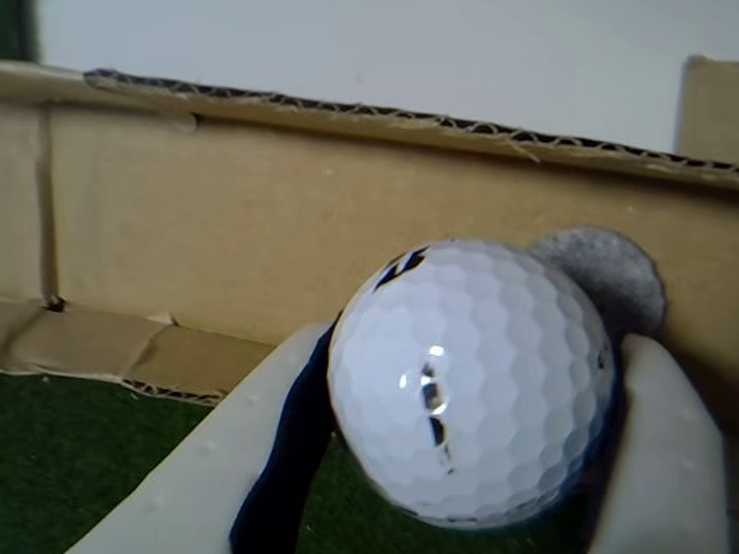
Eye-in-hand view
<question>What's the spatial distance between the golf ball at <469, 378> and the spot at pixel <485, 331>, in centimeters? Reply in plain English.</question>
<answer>Approximately 0.8 centimeters.</answer>
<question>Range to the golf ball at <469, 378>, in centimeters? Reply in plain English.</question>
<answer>Its depth is about 8.0 centimeters.</answer>
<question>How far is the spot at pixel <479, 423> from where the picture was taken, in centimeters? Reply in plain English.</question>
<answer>Close to 7.9 centimeters.</answer>
